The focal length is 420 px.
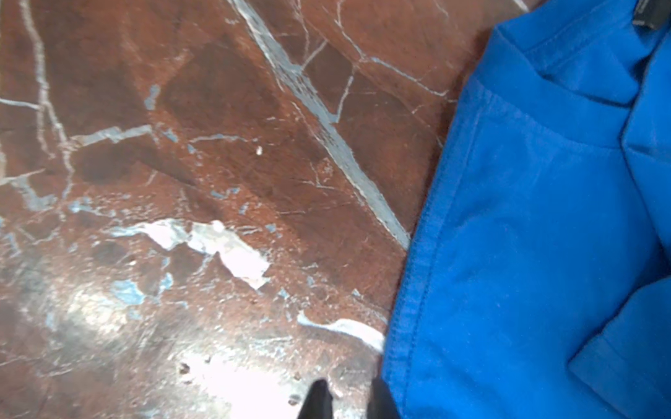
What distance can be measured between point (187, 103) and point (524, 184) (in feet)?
0.426

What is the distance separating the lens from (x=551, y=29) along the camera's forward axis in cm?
15.6

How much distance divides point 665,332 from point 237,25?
8.44 inches

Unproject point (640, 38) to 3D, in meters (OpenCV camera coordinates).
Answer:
(0.125, -0.066, 0.160)

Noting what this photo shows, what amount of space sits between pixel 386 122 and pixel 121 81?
0.310 feet

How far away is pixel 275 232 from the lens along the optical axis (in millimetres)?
158

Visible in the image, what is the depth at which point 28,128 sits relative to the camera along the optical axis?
0.453 feet

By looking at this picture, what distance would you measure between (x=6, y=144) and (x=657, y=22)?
9.59 inches

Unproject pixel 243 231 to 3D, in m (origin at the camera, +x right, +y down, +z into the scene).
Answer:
(-0.034, 0.007, 0.156)

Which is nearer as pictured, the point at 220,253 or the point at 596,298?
the point at 220,253

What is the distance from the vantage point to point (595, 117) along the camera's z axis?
6.44 inches

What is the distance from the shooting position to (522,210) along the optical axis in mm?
165

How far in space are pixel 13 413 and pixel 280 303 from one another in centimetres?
9.6

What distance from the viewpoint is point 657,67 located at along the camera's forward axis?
6.29 inches

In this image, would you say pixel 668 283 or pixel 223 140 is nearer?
pixel 223 140

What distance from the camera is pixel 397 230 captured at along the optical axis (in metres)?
0.166

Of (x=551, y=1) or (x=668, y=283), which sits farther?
(x=668, y=283)

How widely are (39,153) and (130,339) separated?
6.7cm

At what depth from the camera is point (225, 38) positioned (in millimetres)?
143

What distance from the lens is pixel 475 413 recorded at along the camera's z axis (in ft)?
0.603

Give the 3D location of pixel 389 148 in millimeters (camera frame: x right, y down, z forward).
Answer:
(21, -23, 160)
